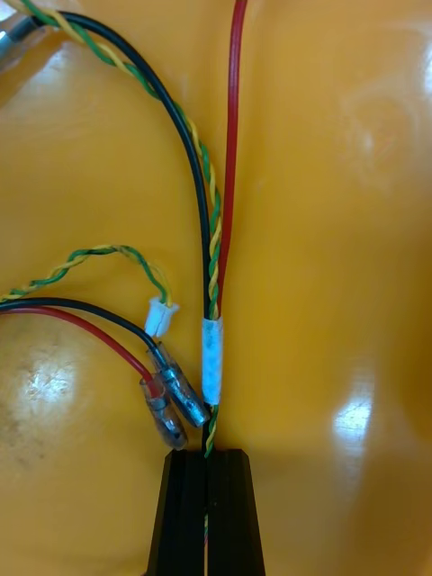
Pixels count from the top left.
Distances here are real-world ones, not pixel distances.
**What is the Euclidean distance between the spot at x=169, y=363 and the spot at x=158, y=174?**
4.5 centimeters.

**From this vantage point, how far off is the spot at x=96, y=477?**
10.7 centimeters.

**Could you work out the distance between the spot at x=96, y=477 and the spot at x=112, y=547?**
3.2 centimeters.

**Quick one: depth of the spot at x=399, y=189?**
7.6 centimeters.

